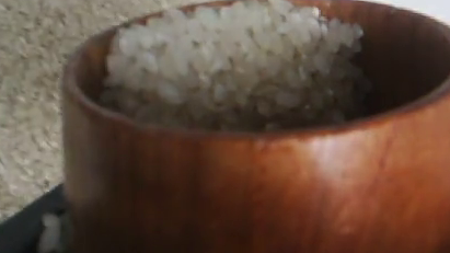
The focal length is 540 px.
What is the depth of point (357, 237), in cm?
7.1
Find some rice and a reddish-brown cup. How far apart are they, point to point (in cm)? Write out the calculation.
Rice: pixel (252, 64), depth ≈ 11.6 cm
Reddish-brown cup: pixel (318, 250), depth ≈ 6.9 cm
Offset across the image ≈ 2.8 cm
Depth offset = 11.6 − 6.9 = 4.7 cm
Straight-line distance = √(offset across the image² + depth offset²) = √(2.8² + 4.7²) = 5.5 cm
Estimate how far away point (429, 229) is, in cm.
7.6
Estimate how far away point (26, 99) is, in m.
0.23
